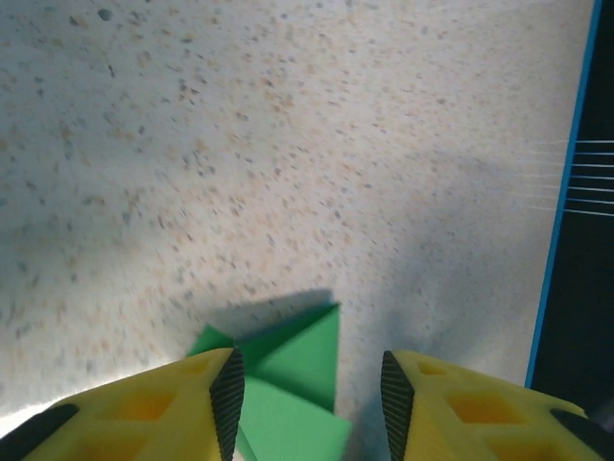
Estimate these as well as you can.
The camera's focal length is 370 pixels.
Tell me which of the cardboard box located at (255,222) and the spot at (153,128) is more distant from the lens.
no cardboard box in this image
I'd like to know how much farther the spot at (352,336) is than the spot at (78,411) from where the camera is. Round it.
approx. 6 inches
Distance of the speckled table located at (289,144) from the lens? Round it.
approx. 6 inches
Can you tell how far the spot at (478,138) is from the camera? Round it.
approx. 12 inches
